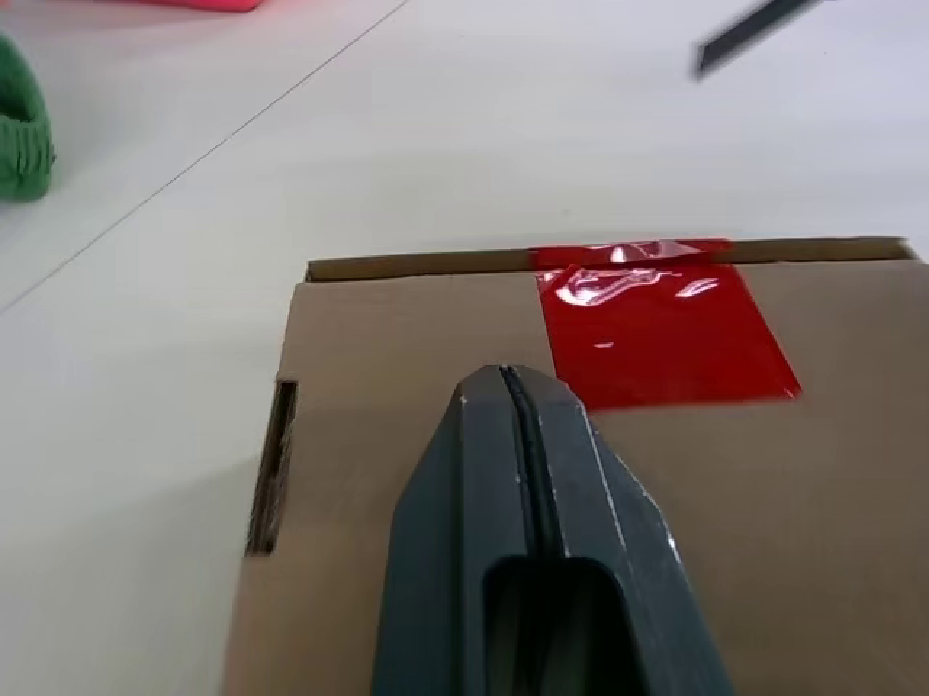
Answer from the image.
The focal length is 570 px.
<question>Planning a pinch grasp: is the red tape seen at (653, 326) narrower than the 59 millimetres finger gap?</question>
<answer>Yes</answer>
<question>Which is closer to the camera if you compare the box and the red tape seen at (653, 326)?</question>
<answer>The box</answer>
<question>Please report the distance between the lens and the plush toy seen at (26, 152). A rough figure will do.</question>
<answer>Approx. 251 millimetres</answer>
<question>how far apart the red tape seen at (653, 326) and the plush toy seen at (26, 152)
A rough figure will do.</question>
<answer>Approx. 282 millimetres</answer>
